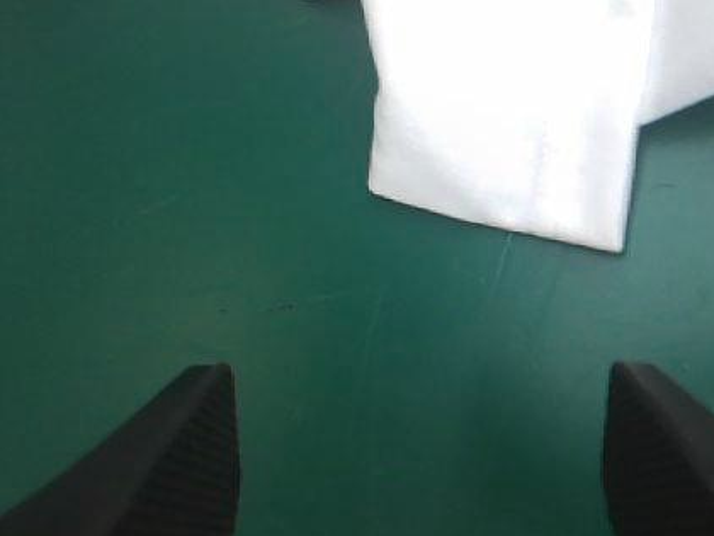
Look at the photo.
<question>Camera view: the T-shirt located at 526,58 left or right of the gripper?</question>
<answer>To bring the tool in line with the T-shirt located at 526,58, nudge it right.</answer>
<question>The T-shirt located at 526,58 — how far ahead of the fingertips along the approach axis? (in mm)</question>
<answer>The gripper's remaining advance to be level with the T-shirt located at 526,58 is 93 mm.</answer>
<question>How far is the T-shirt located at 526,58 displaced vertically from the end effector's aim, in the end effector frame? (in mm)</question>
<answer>The up/down offset of the T-shirt located at 526,58 from the tool axis, in the gripper's own frame, is 36 mm up.</answer>
